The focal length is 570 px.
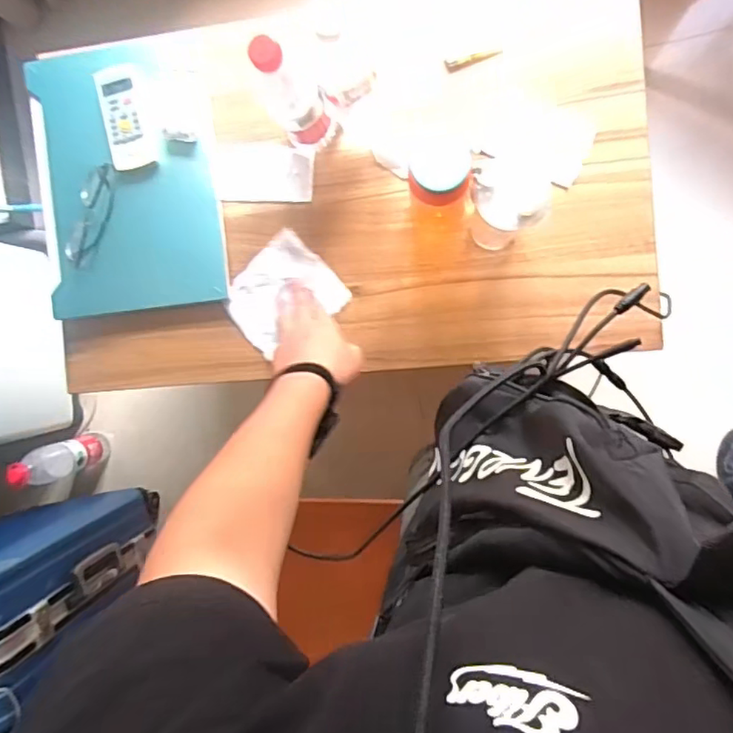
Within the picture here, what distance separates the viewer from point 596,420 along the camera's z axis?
14.83 inches

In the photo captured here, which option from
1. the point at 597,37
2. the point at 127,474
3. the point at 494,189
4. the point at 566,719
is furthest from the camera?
the point at 127,474

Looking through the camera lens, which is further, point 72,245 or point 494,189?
point 72,245

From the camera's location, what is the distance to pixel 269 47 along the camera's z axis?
0.536m

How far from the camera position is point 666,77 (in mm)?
1483

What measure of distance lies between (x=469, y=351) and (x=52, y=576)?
1.009m

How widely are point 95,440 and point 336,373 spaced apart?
1.166m

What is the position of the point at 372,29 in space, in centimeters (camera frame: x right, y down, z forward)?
(0.8, -44.2, 73.8)

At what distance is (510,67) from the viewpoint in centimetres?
73.4

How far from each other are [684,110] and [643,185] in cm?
99.5

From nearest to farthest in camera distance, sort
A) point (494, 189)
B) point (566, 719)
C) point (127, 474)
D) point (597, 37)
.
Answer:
point (566, 719), point (494, 189), point (597, 37), point (127, 474)

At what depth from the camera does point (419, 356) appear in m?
0.756

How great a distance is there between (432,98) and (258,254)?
1.004 feet

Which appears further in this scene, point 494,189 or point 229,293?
point 229,293

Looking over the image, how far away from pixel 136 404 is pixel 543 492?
1.517m

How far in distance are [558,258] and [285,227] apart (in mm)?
360

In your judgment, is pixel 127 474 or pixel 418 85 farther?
pixel 127 474

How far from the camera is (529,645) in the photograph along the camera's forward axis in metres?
0.222

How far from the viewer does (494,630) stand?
0.235 m

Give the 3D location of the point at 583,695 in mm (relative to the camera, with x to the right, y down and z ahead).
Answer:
(72, 109, 195)

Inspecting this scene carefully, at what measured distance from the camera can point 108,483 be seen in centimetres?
167.0

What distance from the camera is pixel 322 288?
0.765m

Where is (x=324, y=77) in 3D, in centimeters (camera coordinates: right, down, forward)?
(-5.3, -36.6, 71.3)
